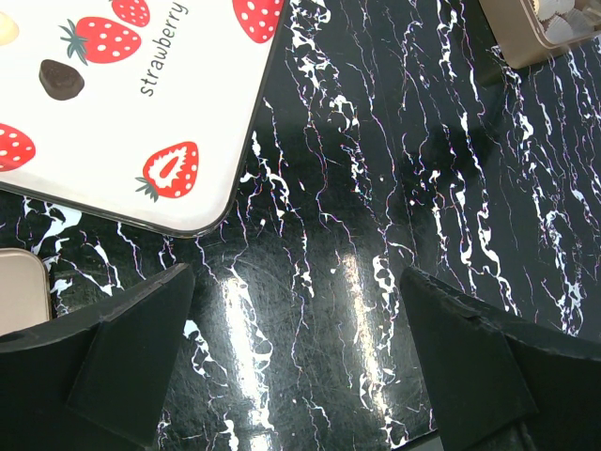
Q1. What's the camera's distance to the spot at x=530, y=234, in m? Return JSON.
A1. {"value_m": 0.512}

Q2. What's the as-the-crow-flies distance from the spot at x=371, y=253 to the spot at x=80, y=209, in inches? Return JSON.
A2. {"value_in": 11.2}

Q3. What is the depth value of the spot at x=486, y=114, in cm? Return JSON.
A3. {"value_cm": 51.7}

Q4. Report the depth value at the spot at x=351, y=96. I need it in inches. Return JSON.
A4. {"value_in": 17.0}

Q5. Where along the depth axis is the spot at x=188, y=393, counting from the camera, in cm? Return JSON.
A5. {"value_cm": 31.7}

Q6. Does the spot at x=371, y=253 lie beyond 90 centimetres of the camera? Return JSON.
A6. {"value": false}

